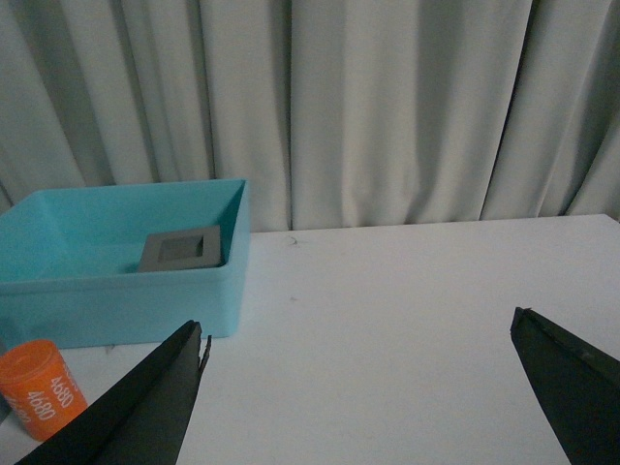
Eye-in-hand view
The TCP reaches the orange cylinder after a tool-frame translation of 9.1 inches left, 7.7 inches down and 5.2 inches forward.
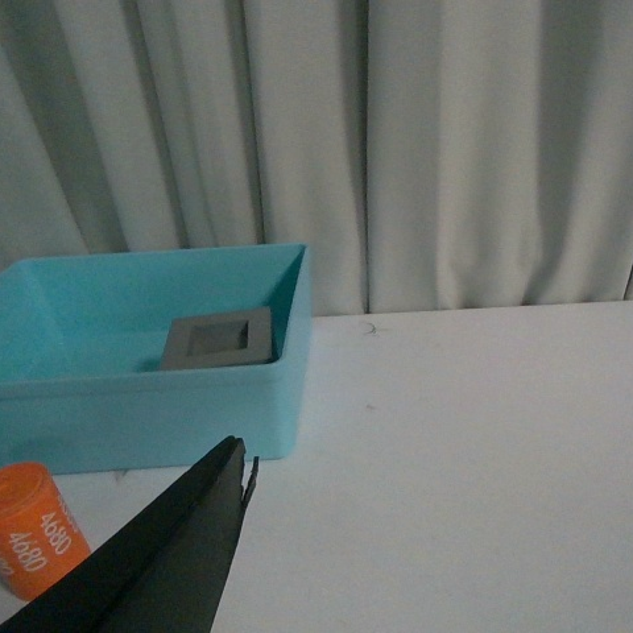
The TCP reaches the orange cylinder after a tool-frame translation of 9.1 inches left, 7.7 inches down and 5.2 inches forward.
